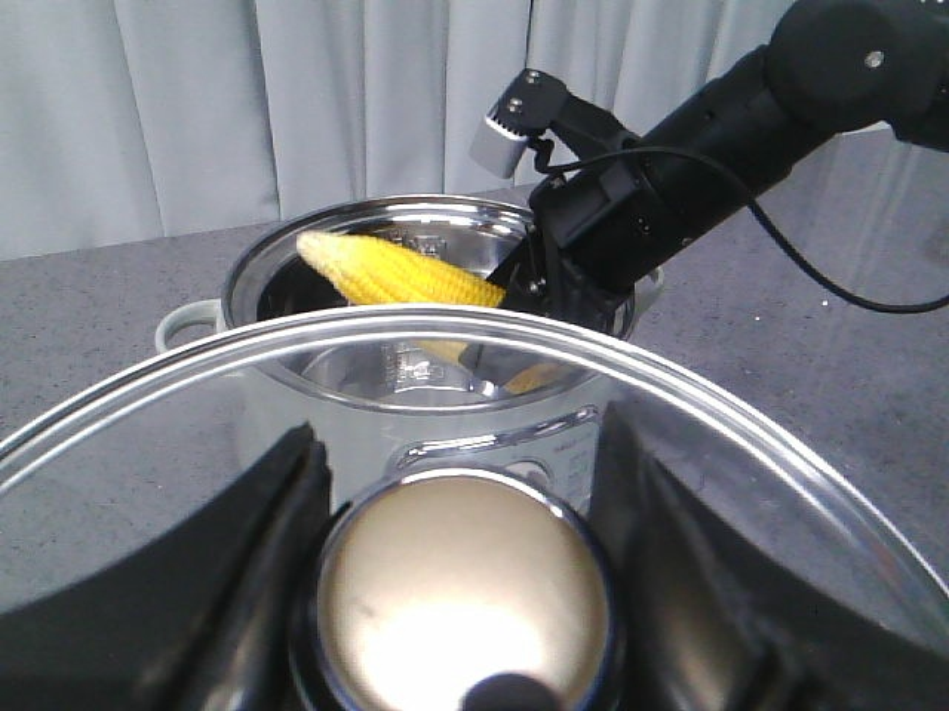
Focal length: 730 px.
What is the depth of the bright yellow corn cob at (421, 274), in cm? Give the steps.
Physical size ~ 11.0 cm
Edge pixels: (308, 265), (486, 280)
Size in the image = sqrt((486 - 308)**2 + (280 - 265)**2) = 179 px
Depth = focal length * physical size / size in the image = 730 * 11.0 / 179 = 44.9 cm
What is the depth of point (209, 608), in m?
0.070
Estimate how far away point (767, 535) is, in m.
0.153
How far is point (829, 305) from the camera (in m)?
0.680
